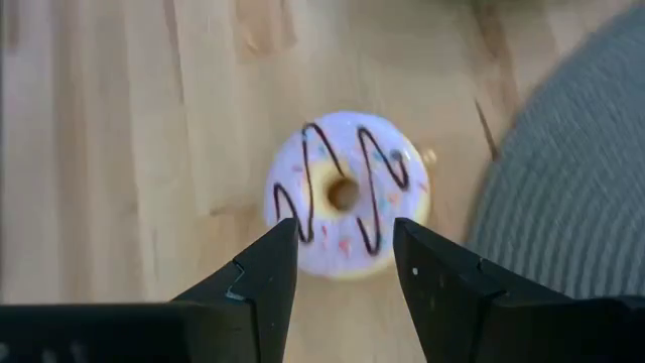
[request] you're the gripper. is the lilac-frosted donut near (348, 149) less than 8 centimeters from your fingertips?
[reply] yes
